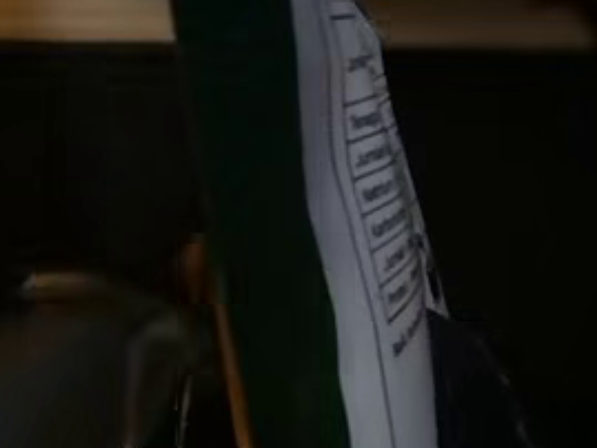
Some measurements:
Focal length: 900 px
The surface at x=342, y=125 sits 0.070 m from the camera.
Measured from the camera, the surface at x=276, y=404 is 0.065 m away.
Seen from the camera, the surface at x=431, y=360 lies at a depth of 0.081 m.
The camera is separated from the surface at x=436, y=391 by 0.079 m.
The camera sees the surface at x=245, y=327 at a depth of 0.065 m.
